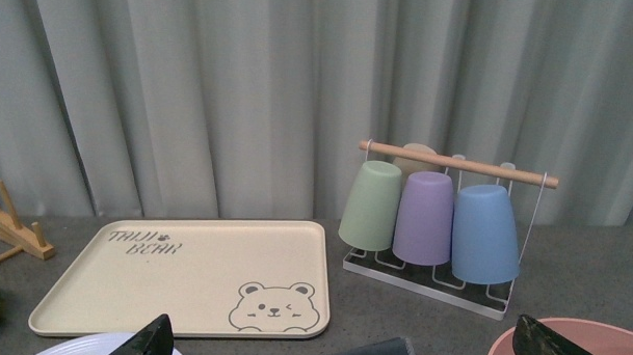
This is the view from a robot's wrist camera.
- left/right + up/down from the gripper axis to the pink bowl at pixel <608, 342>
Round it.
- right: 28 centimetres and down: 21 centimetres
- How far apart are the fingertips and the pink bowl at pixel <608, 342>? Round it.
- ~41 centimetres
